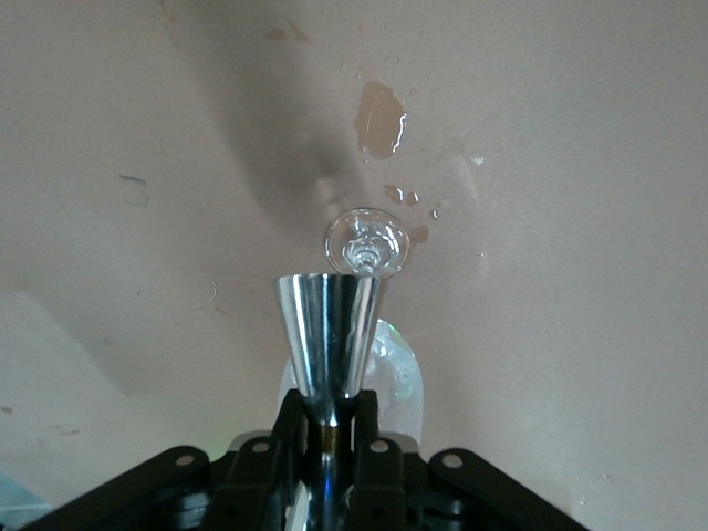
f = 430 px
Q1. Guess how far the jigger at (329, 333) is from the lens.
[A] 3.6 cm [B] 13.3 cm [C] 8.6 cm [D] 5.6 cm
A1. [B]

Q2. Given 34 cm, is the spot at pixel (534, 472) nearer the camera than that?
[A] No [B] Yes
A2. [A]

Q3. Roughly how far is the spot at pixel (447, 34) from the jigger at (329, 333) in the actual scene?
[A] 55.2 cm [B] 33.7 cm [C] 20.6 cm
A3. [C]

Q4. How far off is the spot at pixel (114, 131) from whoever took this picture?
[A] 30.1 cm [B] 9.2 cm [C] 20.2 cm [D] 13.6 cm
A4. [A]

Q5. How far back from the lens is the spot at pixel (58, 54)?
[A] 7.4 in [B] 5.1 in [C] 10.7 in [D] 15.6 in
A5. [C]

